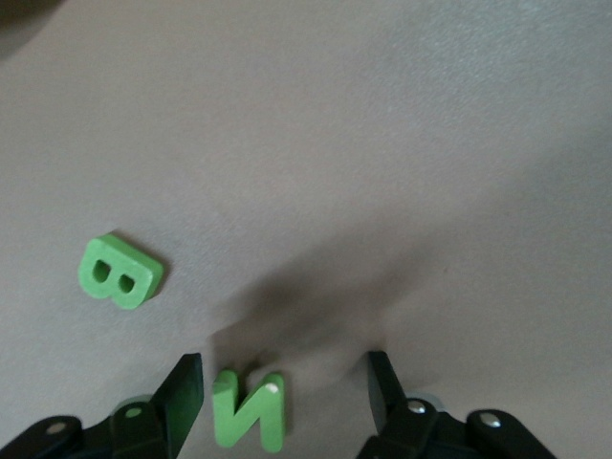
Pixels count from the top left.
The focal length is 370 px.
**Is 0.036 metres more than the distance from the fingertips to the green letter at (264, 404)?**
yes

